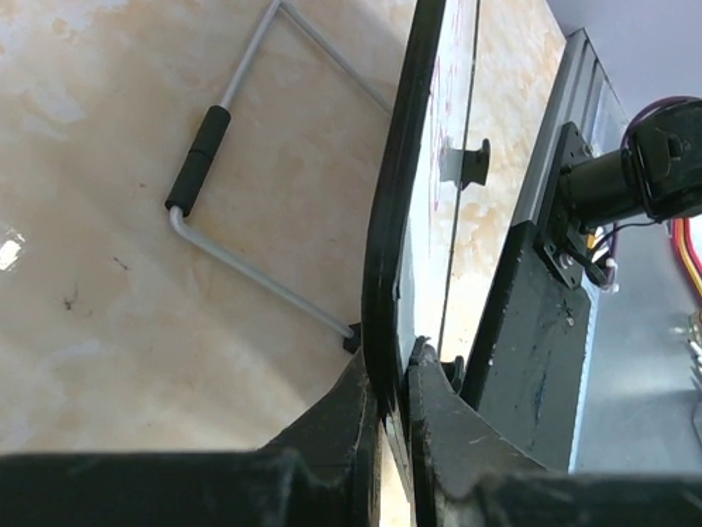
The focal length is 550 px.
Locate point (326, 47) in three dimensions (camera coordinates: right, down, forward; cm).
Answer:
(-1.4, -12.2, 31.7)

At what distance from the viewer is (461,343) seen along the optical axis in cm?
34.5

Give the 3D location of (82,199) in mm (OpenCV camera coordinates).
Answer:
(-94, -22, 201)

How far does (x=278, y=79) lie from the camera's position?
285mm

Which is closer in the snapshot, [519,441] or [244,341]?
[244,341]

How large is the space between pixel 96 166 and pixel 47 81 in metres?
0.033

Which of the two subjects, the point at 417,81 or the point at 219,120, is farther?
the point at 219,120

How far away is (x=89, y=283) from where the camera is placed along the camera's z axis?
0.194 meters

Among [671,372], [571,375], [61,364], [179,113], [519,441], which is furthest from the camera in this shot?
[671,372]

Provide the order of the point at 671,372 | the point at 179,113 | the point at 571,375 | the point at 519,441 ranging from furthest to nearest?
1. the point at 671,372
2. the point at 571,375
3. the point at 519,441
4. the point at 179,113

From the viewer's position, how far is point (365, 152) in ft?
1.054

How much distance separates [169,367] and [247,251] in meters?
0.062

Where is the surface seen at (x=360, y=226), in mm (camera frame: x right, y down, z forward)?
(5, -20, 302)

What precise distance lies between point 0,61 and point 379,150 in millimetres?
194

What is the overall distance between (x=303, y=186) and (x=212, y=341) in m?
0.096

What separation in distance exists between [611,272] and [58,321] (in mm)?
509

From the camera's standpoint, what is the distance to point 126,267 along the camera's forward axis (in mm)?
205

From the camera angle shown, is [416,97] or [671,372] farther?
[671,372]

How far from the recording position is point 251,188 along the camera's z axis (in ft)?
0.837

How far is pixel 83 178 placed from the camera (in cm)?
20.2

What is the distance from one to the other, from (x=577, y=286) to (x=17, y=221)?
1.400ft

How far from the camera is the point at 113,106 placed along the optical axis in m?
0.218

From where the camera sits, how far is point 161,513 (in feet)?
0.104
